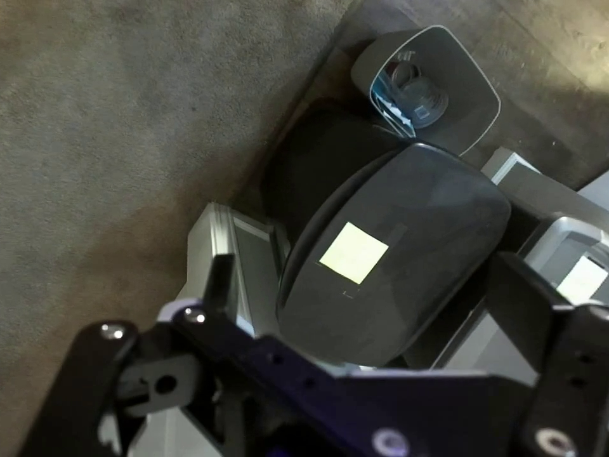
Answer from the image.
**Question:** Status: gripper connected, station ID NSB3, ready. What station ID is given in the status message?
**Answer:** The station ID is NSB3.

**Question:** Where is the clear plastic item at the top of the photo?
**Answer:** The clear plastic item is in the open grey bin.

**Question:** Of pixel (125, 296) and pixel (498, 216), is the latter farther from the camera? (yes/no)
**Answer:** no

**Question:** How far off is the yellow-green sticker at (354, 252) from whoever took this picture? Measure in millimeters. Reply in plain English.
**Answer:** Roughly 705 millimeters from the viewpoint.

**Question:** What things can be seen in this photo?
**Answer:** open bin, clear plastic item, dark lid, pale yellow square notes, grey containers, floor, black gripper parts

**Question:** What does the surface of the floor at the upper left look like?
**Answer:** mottled, carpet-like

